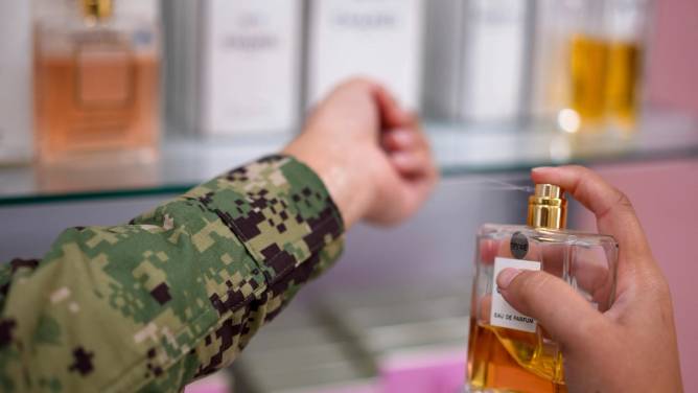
How much jaw opening does the sleeve cuff require in cm? Tell me briefly. -> Around 10 cm, I'd say.
Could you figure out which of the sleeve cuff and the perfume bottle cap at (548, 207) is farther away? Answer in a sentence. -> The farther one is the sleeve cuff.
width of the perfume bottle cap at (548, 207) in cm? Tell me briefly. -> Close to 2 cm.
